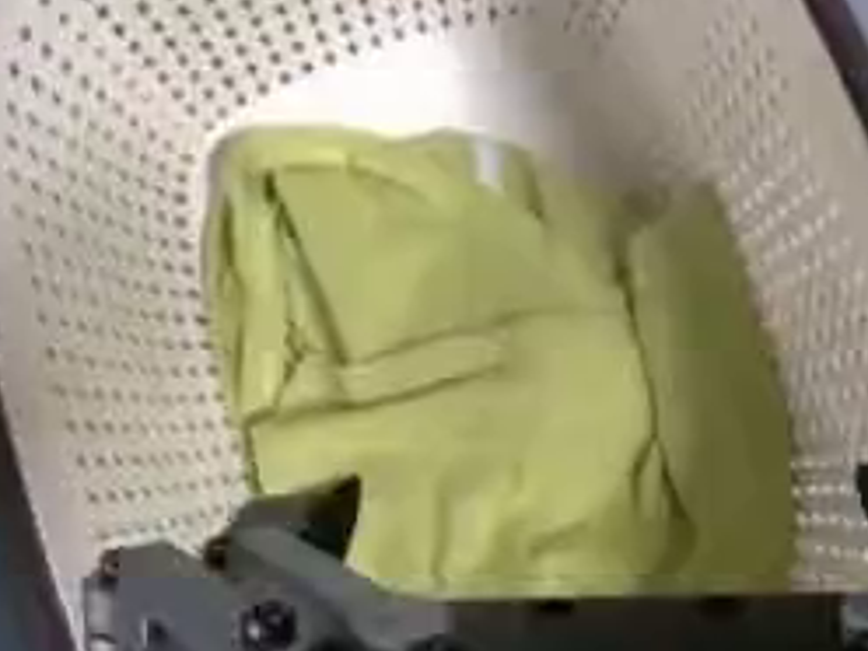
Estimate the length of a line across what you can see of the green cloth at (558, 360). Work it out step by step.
Physical span ≈ 26.8 cm
Edges: (218, 360), (775, 360)
Span in pixels = 775 - 218 = 557 px
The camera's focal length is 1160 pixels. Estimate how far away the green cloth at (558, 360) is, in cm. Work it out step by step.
Distance = focal length * physical span / span in pixels = 1160 * 26.8 / 557 = 55.8 cm
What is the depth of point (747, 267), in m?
0.535
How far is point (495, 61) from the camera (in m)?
0.608
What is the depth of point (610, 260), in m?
0.564
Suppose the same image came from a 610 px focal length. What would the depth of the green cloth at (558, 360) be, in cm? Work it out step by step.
Distance = focal length * physical span / span in pixels = 610 * 26.8 / 557 = 29.4 cm
